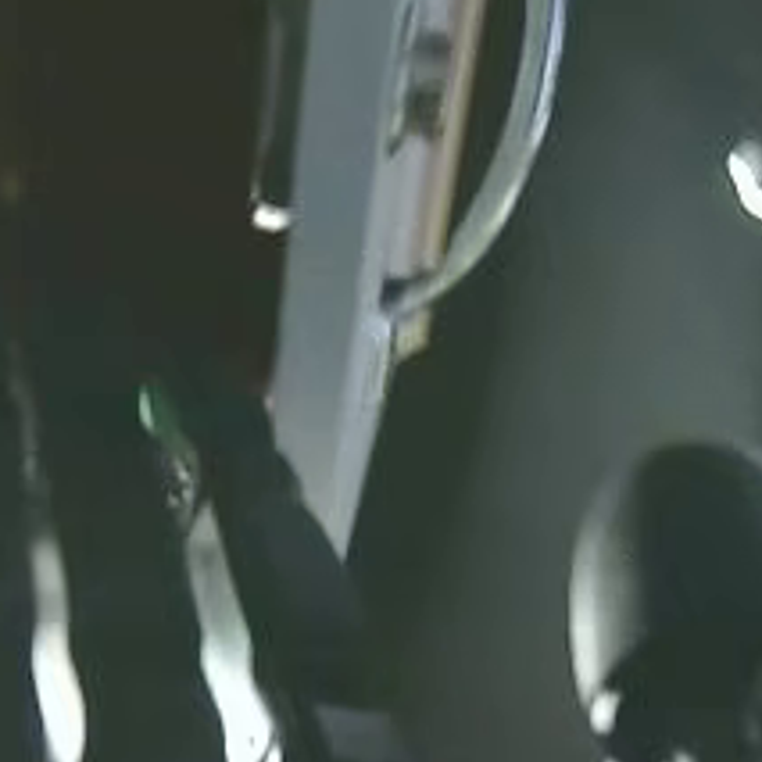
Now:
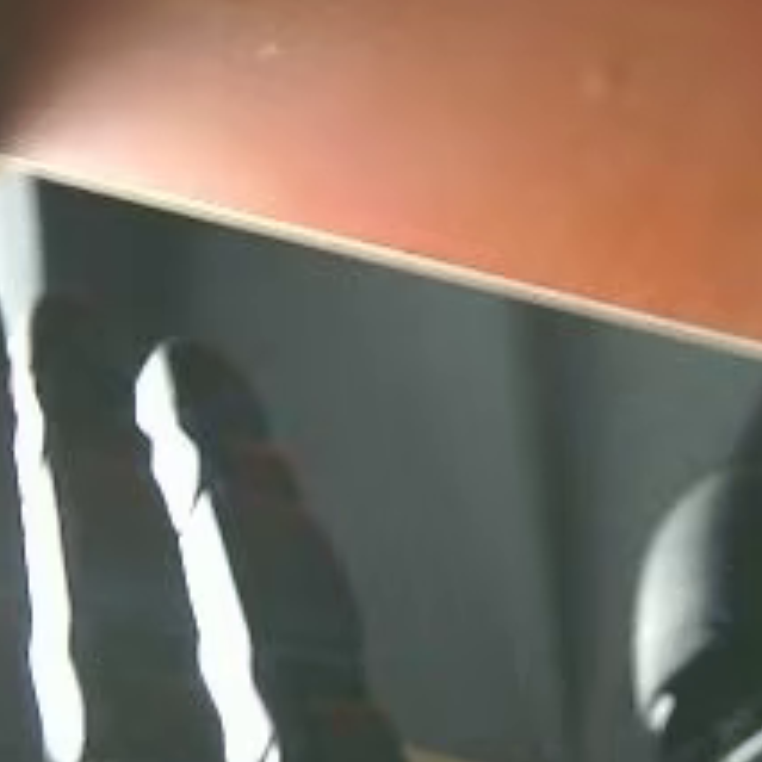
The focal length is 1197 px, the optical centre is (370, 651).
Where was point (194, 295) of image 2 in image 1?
[460, 485]
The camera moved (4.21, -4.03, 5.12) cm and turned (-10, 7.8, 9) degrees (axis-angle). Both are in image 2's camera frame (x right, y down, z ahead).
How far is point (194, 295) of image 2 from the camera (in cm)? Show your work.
In image 1: (460, 485)
Lens distortion: small
Corrected for the turn = (460, 485) rotated by (10, -7.8, -9) degrees = (252, 265)
Parallax in x = 252 - 194 = 58 px
Pixels from centre = 252 - 370 = -118 px
Depth = (focal length * move right - pixels from centre * move ahead) / parallax = (1197 * 4.21 - (-118) * 5.12) / 58 = (5039.37 - (-604.16)) / 58 = 5643.53 / 58 = 97.3 cm
